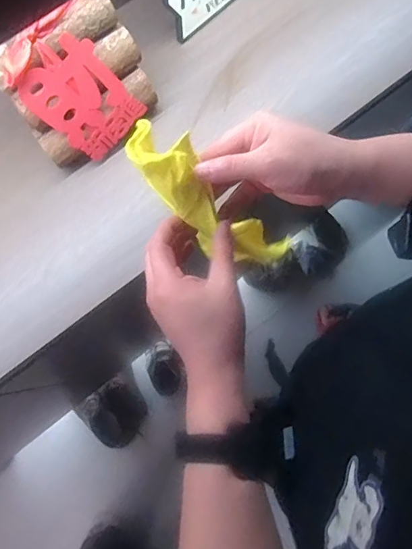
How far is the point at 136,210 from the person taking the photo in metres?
0.564

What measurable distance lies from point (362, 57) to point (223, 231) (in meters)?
0.383

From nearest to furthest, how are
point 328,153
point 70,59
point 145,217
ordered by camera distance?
1. point 328,153
2. point 70,59
3. point 145,217

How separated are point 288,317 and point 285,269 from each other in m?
0.149

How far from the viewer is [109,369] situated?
1.374 m

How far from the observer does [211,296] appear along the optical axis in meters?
0.381

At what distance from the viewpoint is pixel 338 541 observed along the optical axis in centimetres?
27.8

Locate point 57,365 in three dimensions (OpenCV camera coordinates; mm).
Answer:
(-393, 236, 1299)

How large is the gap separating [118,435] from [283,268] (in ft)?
2.198

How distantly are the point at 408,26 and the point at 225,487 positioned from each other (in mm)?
608

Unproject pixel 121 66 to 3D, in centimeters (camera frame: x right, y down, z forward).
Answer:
(-9.5, -23.6, 51.9)

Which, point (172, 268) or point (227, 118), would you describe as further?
point (227, 118)

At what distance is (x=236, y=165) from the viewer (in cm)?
35.7

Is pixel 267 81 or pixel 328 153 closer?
pixel 328 153

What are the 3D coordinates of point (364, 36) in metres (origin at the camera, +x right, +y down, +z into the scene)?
(0.214, -0.323, 0.616)

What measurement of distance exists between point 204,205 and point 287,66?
32.5 centimetres

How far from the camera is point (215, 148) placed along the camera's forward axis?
0.374 m

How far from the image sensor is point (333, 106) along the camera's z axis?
597mm

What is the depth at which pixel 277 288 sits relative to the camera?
1418 millimetres

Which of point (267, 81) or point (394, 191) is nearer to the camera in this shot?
point (394, 191)

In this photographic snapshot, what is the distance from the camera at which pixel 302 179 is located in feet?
1.161

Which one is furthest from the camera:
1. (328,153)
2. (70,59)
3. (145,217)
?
(145,217)

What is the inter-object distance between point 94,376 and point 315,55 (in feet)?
3.416
